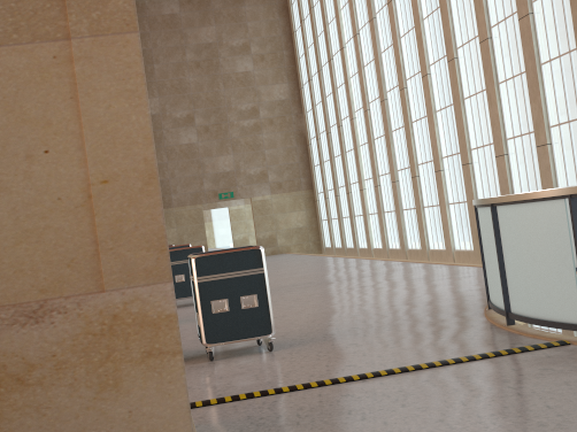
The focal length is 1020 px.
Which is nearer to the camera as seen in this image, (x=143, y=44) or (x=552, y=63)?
(x=552, y=63)

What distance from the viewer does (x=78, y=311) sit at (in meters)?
8.26

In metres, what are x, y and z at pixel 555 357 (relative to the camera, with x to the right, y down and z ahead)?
(2.83, 1.50, 10.66)

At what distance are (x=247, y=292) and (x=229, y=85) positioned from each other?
161 feet

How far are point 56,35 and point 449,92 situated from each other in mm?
27421

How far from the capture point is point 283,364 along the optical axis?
43.1 feet

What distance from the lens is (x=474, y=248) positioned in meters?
33.8

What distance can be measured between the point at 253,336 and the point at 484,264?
3.91 metres

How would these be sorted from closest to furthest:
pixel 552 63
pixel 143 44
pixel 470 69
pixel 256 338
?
pixel 256 338, pixel 552 63, pixel 470 69, pixel 143 44

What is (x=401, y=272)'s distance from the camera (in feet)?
92.9

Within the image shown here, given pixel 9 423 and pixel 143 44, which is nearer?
pixel 9 423

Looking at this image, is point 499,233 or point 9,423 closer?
point 9,423

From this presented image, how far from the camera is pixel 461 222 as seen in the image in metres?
35.2

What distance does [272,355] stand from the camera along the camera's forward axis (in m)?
14.2

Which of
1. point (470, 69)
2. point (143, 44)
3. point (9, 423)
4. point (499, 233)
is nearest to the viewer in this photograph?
point (9, 423)

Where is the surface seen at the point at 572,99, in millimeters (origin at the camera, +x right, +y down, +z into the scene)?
(7103, -2912, 25070)

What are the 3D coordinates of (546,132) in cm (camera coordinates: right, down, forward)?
(684, -221, 2664)

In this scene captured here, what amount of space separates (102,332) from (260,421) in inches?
79.5

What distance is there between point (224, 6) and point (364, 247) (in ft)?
65.8

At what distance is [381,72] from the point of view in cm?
4296

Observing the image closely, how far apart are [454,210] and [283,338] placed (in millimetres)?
20571

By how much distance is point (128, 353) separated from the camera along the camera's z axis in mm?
8311

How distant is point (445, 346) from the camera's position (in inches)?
500
